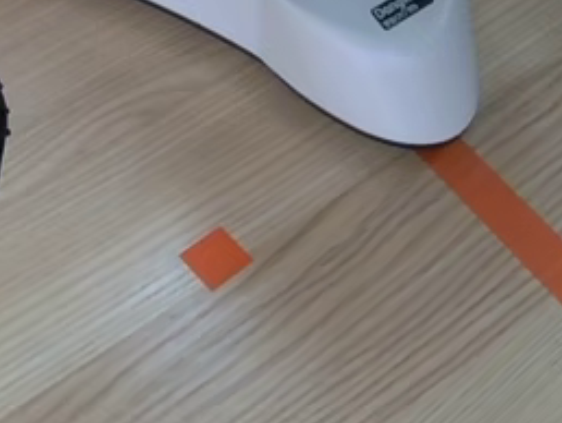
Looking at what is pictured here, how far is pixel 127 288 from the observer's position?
319 mm

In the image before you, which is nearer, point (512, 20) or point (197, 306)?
point (197, 306)

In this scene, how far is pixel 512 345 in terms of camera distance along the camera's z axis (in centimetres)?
31.2

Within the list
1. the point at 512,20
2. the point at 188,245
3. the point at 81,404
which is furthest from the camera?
the point at 512,20

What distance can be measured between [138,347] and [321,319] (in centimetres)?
6.6

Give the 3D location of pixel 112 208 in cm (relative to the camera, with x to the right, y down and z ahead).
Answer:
(-6.5, -0.2, 33.5)

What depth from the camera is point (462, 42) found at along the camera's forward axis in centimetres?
32.1

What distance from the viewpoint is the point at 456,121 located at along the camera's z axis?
1.092ft

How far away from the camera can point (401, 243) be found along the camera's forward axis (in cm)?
33.0

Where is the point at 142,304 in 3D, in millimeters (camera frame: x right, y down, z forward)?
(-50, 33, 317)

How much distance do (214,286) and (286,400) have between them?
49 mm

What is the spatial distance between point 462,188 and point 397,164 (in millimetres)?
27

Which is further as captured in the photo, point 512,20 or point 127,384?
point 512,20

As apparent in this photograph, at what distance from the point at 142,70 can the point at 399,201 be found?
12.3cm

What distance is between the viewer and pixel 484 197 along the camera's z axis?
1.113 feet

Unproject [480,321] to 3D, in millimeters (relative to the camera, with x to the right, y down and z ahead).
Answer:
(72, 39, 316)

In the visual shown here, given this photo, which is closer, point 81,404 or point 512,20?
point 81,404

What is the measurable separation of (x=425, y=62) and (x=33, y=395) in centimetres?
18.1

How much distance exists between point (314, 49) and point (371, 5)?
0.086 ft

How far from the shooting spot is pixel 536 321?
31.6cm

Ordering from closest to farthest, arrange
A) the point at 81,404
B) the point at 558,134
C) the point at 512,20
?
the point at 81,404, the point at 558,134, the point at 512,20

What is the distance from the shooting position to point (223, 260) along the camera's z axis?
0.325 metres

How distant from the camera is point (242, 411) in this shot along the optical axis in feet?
0.984
